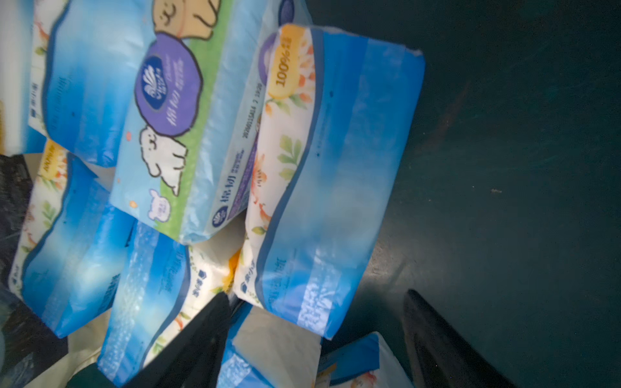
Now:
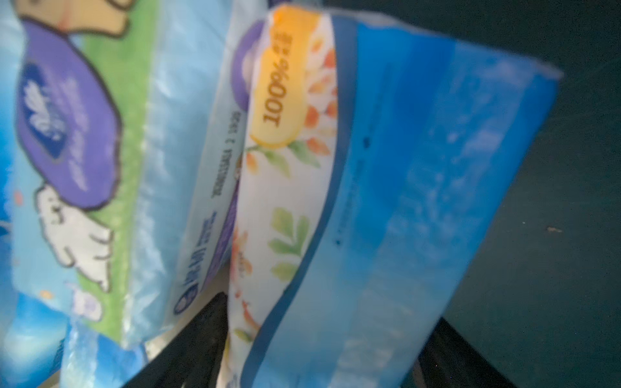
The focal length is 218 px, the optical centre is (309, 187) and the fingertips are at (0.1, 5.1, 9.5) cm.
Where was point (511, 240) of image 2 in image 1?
[465, 201]
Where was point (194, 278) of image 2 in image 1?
[226, 199]
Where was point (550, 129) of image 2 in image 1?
[483, 112]
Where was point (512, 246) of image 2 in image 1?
[466, 206]
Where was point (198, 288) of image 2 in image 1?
[227, 212]
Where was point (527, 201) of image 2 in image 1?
[473, 168]
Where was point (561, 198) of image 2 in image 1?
[498, 165]
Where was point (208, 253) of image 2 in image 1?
[236, 182]
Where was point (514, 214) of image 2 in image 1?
[464, 179]
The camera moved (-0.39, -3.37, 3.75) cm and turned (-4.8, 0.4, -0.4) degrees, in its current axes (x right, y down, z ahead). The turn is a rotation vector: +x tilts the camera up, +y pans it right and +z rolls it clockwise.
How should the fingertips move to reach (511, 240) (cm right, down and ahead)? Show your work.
In image 1: (465, 201)
Lens distortion: small
Corrected for the turn = (465, 201) rotated by (4.8, -0.4, 0.4) degrees = (462, 184)
Disparity in y = 184 - 240 = -56 px
Pixels from centre = 184 - 187 = -3 px
Depth = (focal length * move down - pixels from centre * move ahead) / disparity = (218 * (-3.37) - (-3) * 3.75) / (-56) = (-734.66 - (-11.25)) / (-56) = -723.41 / (-56) = 12.9 cm
Right of the camera = (x - centre x) * depth / focal length = (511 - 309) * 12.9 / 218 = 12.0 cm
Down from the camera = (y - centre y) * depth / focal length = (240 - 187) * 12.9 / 218 = 3.1 cm
Offset = (right, down, depth) - fingertips = (12.0, 3.1, 12.9) - (0.1, 5.1, 9.5) = (11.9, -2.0, 3.4) cm
Is that point where the fingertips would close? no
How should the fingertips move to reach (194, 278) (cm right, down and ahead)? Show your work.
In image 1: (226, 199)
Lens distortion: small
Corrected for the turn = (226, 199) rotated by (4.8, -0.4, 0.4) degrees = (224, 180)
Disparity in y = 180 - 278 = -98 px
Pixels from centre = 180 - 187 = -7 px
Depth = (focal length * move down - pixels from centre * move ahead) / disparity = (218 * (-3.37) - (-7) * 3.75) / (-98) = (-734.66 - (-26.25)) / (-98) = -708.41 / (-98) = 7.2 cm
Right of the camera = (x - centre x) * depth / focal length = (194 - 309) * 7.2 / 218 = -3.8 cm
Down from the camera = (y - centre y) * depth / focal length = (278 - 187) * 7.2 / 218 = 3.0 cm
Offset = (right, down, depth) - fingertips = (-3.8, 3.0, 7.2) - (0.1, 5.1, 9.5) = (-3.9, -2.1, -2.3) cm
Is that point where the fingertips would close? no
